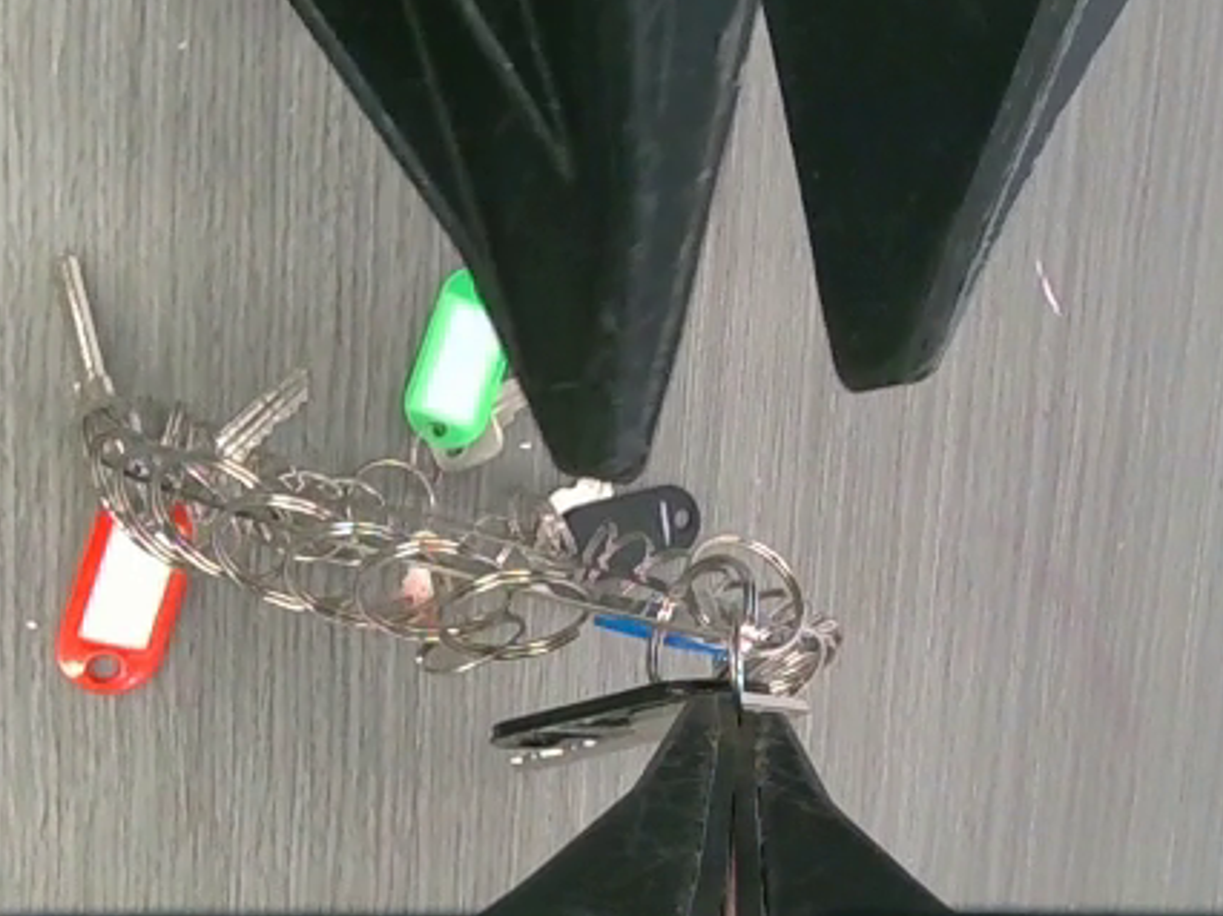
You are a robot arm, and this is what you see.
If a vertical line swept across the image from left to right, which would it hit last: the green tag near <457, 368> or the red tag near <127, 592>?
=> The green tag
A mislabeled point sits on the key near <242, 435> although it was supposed to mark the green tag near <457, 368>. Is the mistake an offset to the right or left?
=> Left
